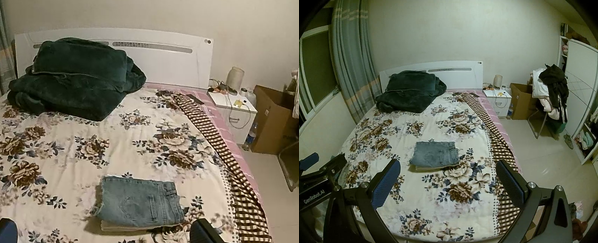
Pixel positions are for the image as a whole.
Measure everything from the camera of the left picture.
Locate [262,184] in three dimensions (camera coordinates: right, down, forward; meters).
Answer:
(1.169, 0.563, 1.893)

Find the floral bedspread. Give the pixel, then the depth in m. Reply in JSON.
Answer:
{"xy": [48, 165], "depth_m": 1.013}

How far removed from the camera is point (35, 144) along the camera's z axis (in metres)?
1.129

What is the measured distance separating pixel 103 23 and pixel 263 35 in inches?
66.04

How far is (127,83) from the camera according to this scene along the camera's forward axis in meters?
1.818

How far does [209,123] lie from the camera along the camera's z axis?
157.4cm

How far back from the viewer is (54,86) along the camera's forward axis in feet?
4.630

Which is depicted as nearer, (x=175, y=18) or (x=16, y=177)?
(x=16, y=177)

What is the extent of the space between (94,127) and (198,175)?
70.8cm

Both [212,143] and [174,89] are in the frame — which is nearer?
[212,143]

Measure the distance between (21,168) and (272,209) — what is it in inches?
80.20

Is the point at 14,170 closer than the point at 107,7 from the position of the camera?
Yes

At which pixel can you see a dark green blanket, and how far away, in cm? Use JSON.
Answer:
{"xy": [72, 81], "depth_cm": 146.8}

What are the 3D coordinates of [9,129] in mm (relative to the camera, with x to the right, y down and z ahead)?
(-906, 29, 1198)

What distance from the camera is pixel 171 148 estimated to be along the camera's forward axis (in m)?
1.273

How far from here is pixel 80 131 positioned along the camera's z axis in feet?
4.223

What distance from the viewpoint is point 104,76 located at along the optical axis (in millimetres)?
1648

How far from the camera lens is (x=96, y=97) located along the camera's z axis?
146.3 cm

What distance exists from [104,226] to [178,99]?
1.311m
